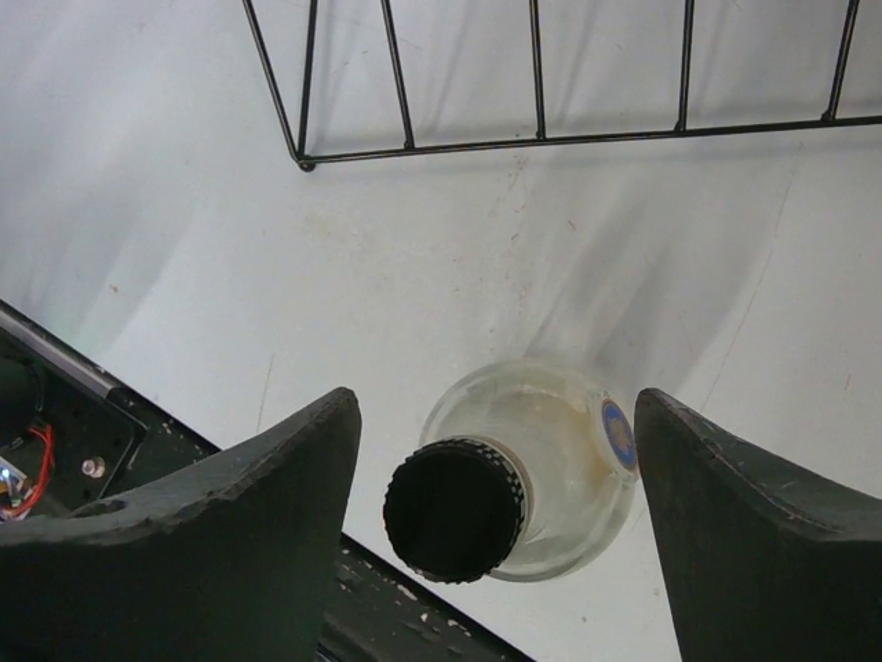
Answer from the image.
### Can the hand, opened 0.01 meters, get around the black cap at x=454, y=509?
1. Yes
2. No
2

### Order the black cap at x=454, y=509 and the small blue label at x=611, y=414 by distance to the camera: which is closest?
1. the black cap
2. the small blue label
1

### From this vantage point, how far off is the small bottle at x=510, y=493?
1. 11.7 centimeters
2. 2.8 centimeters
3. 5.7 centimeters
1

